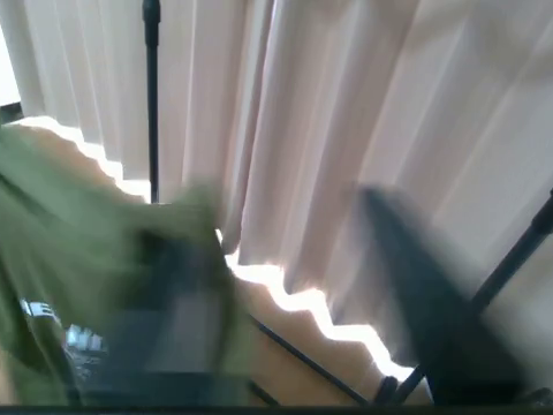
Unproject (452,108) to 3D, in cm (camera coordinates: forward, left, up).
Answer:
(73.2, -33.8, 19.0)

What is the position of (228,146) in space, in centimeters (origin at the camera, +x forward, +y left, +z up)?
(106.2, 13.8, 17.3)

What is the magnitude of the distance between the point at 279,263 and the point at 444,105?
0.710 meters

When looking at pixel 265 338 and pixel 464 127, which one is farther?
pixel 265 338

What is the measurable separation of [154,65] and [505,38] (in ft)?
2.661

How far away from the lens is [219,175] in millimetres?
1151

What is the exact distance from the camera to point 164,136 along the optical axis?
3.903 feet

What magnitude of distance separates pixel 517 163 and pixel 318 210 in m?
0.481

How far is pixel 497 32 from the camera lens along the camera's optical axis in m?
0.633

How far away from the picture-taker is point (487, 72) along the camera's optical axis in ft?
2.190

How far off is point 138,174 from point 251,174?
1.807 feet

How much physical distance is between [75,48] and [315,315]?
3.785ft

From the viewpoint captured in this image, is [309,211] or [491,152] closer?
[491,152]

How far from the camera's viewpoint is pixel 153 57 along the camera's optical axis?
0.985 m

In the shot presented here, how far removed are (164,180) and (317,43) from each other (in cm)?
76.8

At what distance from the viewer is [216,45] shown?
0.885 m

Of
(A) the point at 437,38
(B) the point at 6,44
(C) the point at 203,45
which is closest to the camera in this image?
(A) the point at 437,38

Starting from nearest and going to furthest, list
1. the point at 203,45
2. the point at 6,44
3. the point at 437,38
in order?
the point at 437,38 → the point at 203,45 → the point at 6,44

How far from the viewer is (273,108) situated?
3.036ft

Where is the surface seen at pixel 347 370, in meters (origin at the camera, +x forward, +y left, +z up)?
(1.037, -0.195, -0.451)

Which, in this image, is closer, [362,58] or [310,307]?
[362,58]

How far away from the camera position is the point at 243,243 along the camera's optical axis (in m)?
1.248

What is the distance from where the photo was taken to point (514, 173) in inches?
28.53
